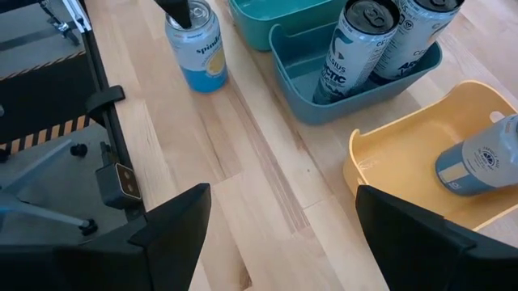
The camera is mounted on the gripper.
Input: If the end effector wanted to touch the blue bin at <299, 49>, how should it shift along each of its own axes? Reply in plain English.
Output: In the gripper's frame, the offset from the fingertips to the blue bin at <299, 49> is 5.2 cm to the right, 5.5 cm up and 34.1 cm forward.
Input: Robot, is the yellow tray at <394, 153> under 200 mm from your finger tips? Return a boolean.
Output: false
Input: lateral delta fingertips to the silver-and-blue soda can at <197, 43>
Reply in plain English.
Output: The off-center distance of the silver-and-blue soda can at <197, 43> from the gripper centerline is 8.4 cm to the left.
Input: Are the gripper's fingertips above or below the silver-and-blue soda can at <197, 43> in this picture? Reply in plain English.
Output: The gripper's fingertips appear below the silver-and-blue soda can at <197, 43> in the picture.
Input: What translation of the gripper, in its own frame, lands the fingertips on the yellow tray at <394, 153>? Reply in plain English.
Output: Using the gripper's own axes, the move from the fingertips to the yellow tray at <394, 153> is 17.7 cm to the right, 8.0 cm down and 24.2 cm forward.
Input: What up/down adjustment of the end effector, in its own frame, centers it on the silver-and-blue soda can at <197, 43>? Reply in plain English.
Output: For the arm to point straight at the silver-and-blue soda can at <197, 43>, its up/down shift in the gripper frame is 6.2 cm up.
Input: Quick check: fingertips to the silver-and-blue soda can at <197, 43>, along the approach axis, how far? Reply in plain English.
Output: Counting only the direction the gripper points, the silver-and-blue soda can at <197, 43> is ahead of the jaw tips by 23.4 cm.
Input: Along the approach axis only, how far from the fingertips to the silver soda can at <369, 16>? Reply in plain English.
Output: Along the tool axis, the silver soda can at <369, 16> sits beyond the tool tip by 18.6 cm.
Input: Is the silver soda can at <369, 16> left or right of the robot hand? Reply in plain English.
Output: From the hand's current position, the silver soda can at <369, 16> is to the right.
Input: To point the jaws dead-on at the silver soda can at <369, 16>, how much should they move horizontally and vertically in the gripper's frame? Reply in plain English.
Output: To line the gripper up with the silver soda can at <369, 16> in its own frame, it should move 9.6 cm to the right and 8.6 cm up.
